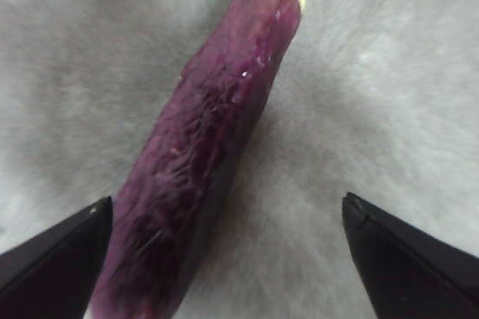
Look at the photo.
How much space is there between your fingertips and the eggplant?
2.8 centimeters
